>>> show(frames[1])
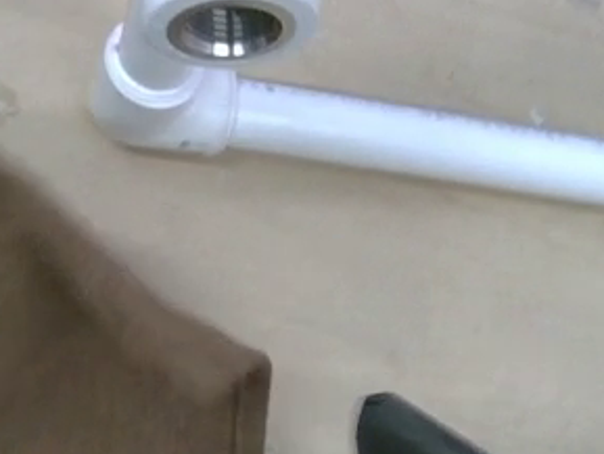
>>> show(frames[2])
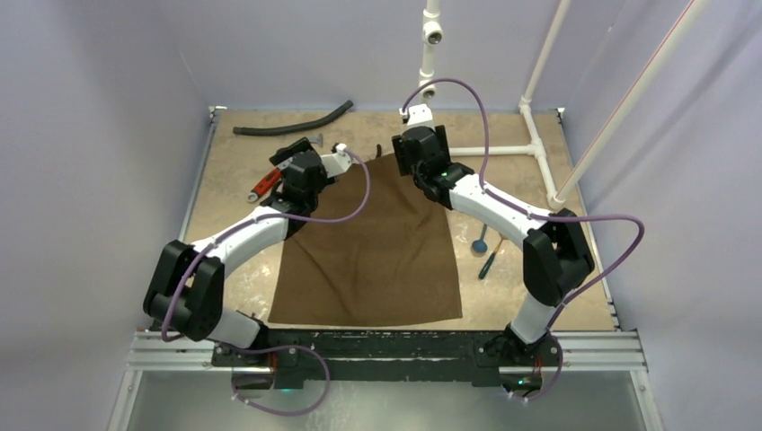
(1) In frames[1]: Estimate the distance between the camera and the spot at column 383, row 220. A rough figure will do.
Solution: approximately 14 in
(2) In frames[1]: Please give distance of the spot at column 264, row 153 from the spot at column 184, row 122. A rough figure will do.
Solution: approximately 2 in
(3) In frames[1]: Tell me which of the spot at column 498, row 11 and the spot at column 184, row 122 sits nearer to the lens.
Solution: the spot at column 184, row 122
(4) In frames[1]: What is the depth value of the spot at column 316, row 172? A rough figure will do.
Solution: approximately 14 in
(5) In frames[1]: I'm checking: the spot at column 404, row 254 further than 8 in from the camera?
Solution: yes
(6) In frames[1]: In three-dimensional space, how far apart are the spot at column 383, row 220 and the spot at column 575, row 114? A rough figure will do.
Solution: approximately 4 in
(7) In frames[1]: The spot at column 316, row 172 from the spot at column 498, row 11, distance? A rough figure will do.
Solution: approximately 5 in
